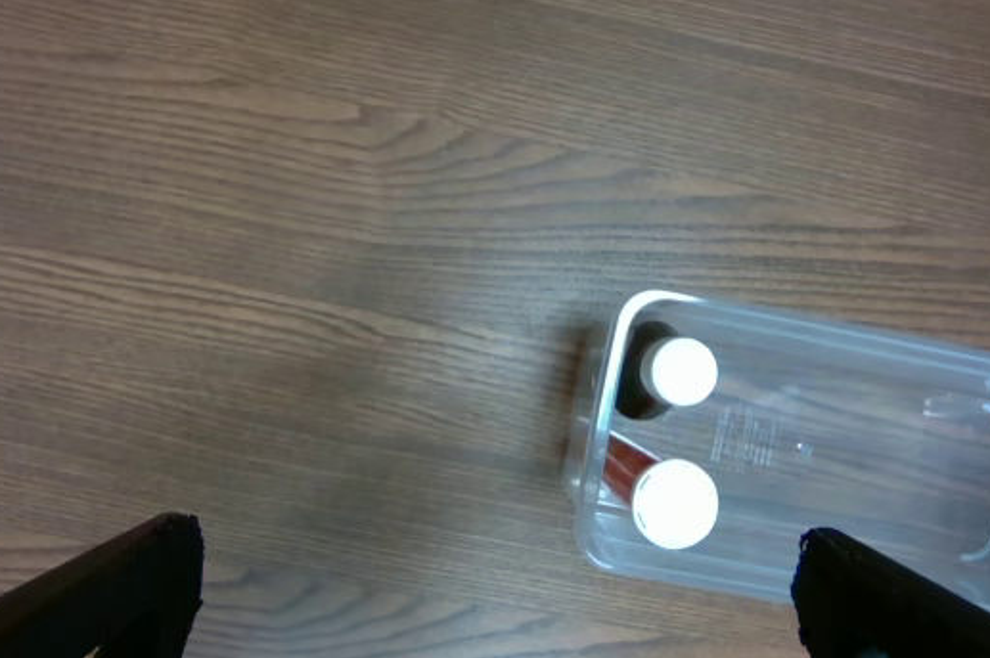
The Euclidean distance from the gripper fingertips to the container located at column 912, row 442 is 40.8 centimeters.
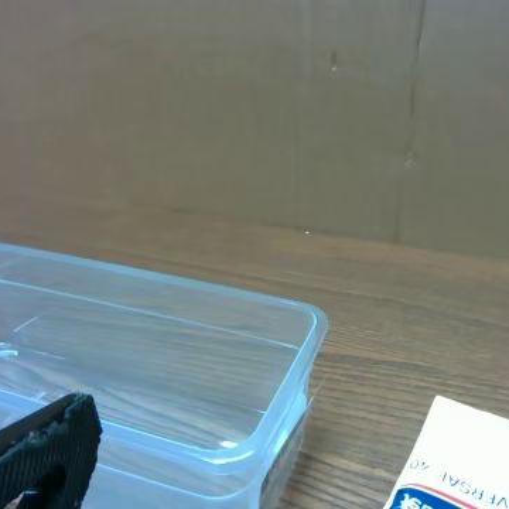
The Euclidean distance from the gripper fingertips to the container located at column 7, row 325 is 41.1 centimeters.
